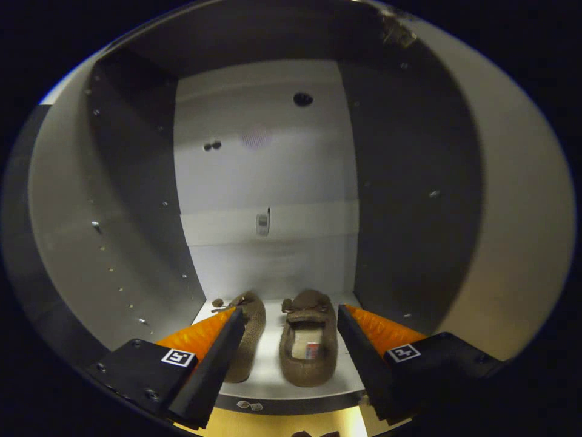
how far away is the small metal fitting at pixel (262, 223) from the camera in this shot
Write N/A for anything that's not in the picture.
approx. 36.5 centimeters
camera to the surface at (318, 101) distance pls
approx. 31.2 centimeters
